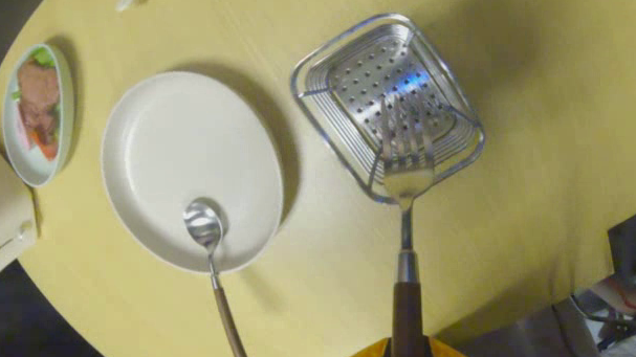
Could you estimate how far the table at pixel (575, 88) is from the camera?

~223 mm

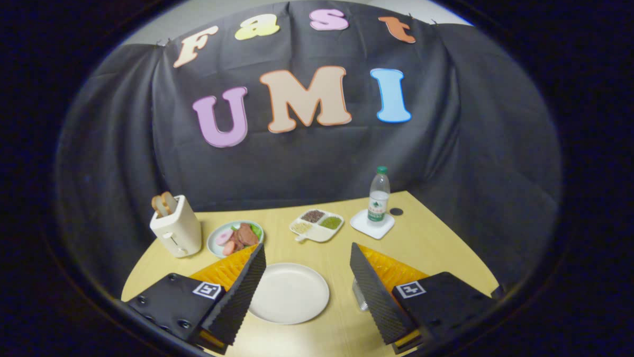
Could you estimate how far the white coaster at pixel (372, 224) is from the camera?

~557 mm

